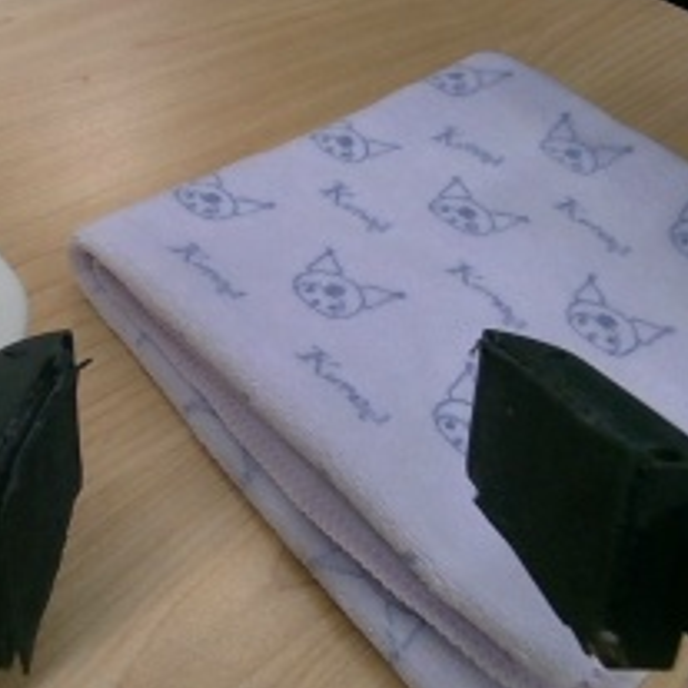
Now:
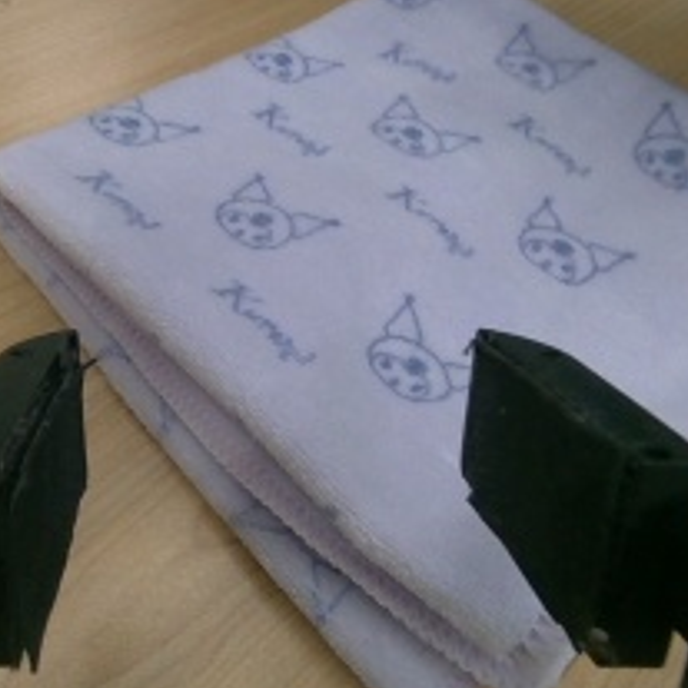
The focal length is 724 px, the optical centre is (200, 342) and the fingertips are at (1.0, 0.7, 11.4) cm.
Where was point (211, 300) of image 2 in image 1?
[295, 364]
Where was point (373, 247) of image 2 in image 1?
[436, 318]
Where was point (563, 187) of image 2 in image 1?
[605, 265]
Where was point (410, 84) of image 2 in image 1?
[462, 167]
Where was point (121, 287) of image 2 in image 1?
[215, 350]
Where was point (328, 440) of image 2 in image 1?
[404, 493]
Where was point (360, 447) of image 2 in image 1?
[433, 499]
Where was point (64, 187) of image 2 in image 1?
[159, 258]
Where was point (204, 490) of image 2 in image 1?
[284, 534]
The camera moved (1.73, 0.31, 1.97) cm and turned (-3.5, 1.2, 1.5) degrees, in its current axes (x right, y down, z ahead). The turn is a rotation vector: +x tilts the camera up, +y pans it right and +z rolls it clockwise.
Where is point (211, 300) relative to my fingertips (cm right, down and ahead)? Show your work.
In image 1: (295, 364)
Lens distortion: small
With the camera's turn undone = (295, 364) rotated by (3.5, -1.2, -1.5) degrees = (280, 317)
Disparity in x = 280 - 211 = 69 px
Pixels from centre = 280 - 200 = 80 px
Depth = (focal length · move right - pixels from centre · move ahead) / disparity = (724 · 1.73 - 80 · 1.97) / 69 = (1252.52 - 157.6) / 69 = 1094.92 / 69 = 15.9 cm
Right of the camera = (x - centre x) · depth / focal length = (211 - 200) · 15.9 / 724 = 0.2 cm
Down from the camera = (y - centre y) · depth / focal length = (300 - 342) · 15.9 / 724 = -0.9 cm
From the fingertips = (right, down, depth) - fingertips = (0.2, -0.9, 15.9) - (1.0, 0.7, 11.4) = (-0.8, -1.6, 4.5) cm
Would closing now pinch that exact spot? no
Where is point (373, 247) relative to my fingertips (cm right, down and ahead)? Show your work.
In image 1: (436, 318)
Lens distortion: small
With the camera's turn undone = (436, 318) rotated by (3.5, -1.2, -1.5) degrees = (419, 268)
Disparity in x = 419 - 373 = 46 px
Pixels from centre = 419 - 200 = 219 px
Depth = (focal length · move right - pixels from centre · move ahead) / disparity = (724 · 1.73 - 219 · 1.97) / 46 = (1252.52 - 431.43) / 46 = 821.09 / 46 = 17.8 cm
Right of the camera = (x - centre x) · depth / focal length = (373 - 200) · 17.8 / 724 = 4.3 cm
Down from the camera = (y - centre y) · depth / focal length = (247 - 342) · 17.8 / 724 = -2.3 cm
From the fingertips = (right, down, depth) - fingertips = (4.3, -2.3, 17.8) - (1.0, 0.7, 11.4) = (3.3, -3.0, 6.4) cm
Would closing now pinch that exact spot? no
